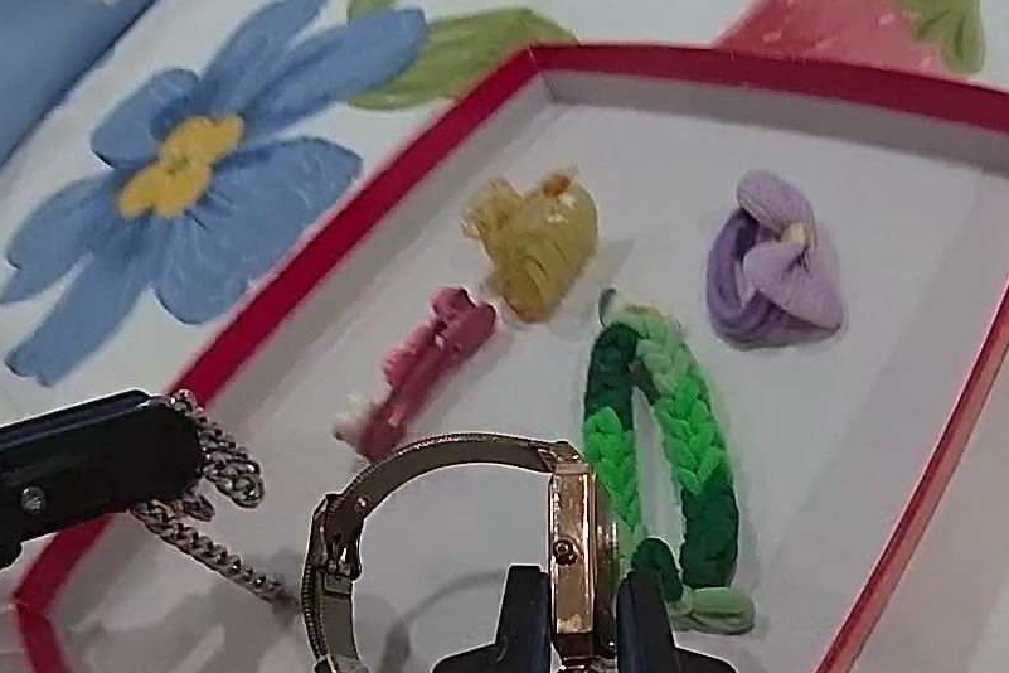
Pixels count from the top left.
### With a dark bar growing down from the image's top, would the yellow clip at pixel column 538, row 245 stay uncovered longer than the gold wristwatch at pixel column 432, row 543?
no

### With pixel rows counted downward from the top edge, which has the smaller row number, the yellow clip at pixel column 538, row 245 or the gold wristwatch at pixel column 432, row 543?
the yellow clip

